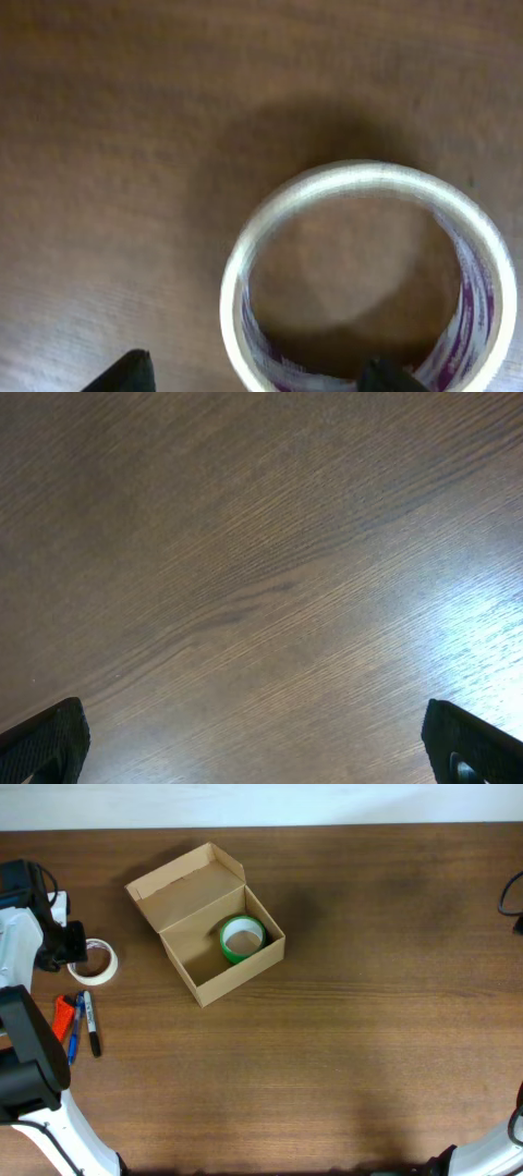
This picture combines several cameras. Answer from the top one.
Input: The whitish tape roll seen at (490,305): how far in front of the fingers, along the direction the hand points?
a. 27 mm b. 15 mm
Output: a
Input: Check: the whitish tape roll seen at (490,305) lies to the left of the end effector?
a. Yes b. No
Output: b
